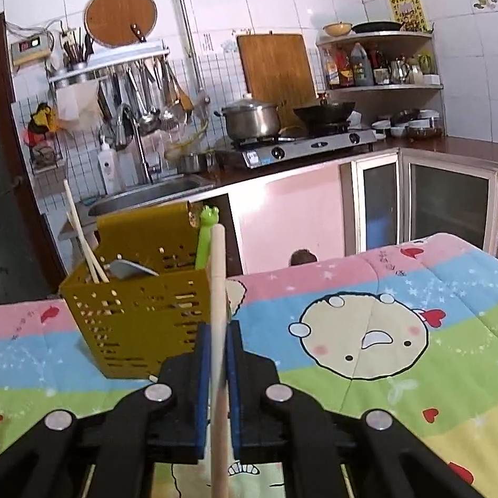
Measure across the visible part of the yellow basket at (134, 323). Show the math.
Physical size: about 17.7 cm
Opposite edges: (121, 212), (149, 374)
Size in the image = sqrt((149 - 121)^2 + (374 - 212)^2) = 164 px
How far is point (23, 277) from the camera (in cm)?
154.8
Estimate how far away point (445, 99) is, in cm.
142.3
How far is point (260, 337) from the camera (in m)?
0.352
